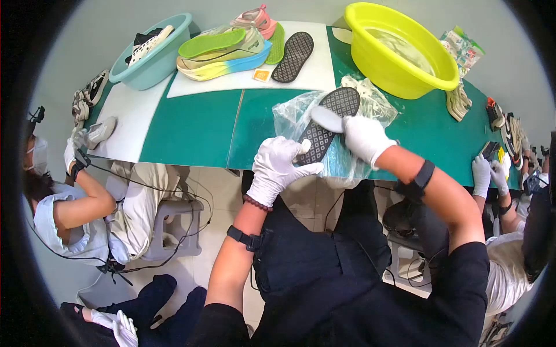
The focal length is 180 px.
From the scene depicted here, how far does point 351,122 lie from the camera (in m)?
0.34

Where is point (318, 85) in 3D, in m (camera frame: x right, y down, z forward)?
(0.070, -0.228, 0.428)

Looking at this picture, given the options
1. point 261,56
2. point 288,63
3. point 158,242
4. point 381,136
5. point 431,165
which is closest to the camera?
point 431,165

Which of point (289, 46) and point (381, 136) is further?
point (289, 46)

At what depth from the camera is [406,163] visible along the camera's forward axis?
265 millimetres

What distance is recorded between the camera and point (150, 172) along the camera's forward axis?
56.3 centimetres

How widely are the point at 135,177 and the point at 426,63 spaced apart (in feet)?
3.87

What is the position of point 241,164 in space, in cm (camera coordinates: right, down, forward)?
(-11.3, -1.6, 38.6)

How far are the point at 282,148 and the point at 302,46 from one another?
0.37m

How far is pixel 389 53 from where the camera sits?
0.917 ft

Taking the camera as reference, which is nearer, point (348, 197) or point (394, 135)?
point (394, 135)

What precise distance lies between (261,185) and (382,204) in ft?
3.39

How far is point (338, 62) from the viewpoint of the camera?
45.7cm

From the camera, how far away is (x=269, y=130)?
0.40 metres

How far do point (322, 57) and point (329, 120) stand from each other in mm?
245

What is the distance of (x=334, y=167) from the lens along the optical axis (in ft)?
1.27

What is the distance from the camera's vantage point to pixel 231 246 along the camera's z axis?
0.31 meters

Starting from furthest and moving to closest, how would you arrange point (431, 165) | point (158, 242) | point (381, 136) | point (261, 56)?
point (158, 242), point (261, 56), point (381, 136), point (431, 165)

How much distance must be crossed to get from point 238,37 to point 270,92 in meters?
0.17

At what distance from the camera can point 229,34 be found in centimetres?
32.5

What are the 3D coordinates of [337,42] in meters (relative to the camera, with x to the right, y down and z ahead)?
(0.157, -0.445, 0.479)

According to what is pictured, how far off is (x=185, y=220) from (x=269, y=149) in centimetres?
97.7
